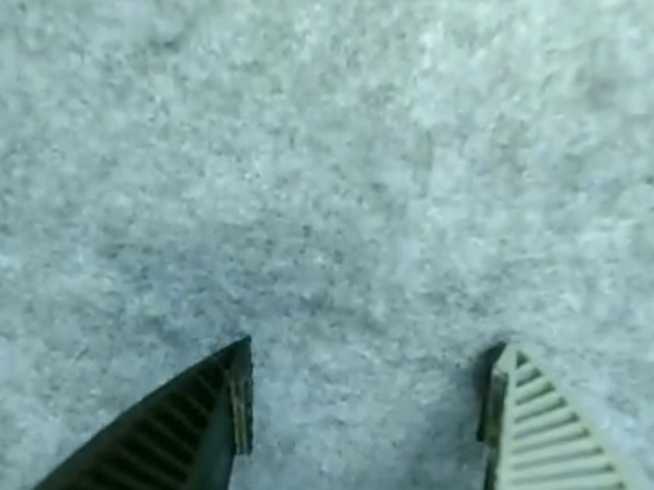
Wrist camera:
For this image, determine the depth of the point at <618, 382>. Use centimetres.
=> 12 centimetres.
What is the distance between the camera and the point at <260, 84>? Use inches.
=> 4 inches.
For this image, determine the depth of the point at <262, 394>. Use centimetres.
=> 12 centimetres.
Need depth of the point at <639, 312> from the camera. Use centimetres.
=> 12 centimetres.
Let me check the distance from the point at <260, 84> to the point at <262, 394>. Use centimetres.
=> 5 centimetres.
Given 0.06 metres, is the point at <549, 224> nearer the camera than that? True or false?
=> False.
